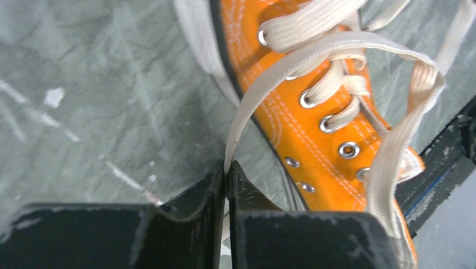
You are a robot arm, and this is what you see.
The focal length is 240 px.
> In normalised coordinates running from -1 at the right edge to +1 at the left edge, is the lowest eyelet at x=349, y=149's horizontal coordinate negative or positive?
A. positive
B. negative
B.
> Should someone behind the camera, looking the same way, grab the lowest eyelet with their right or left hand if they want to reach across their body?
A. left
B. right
A.
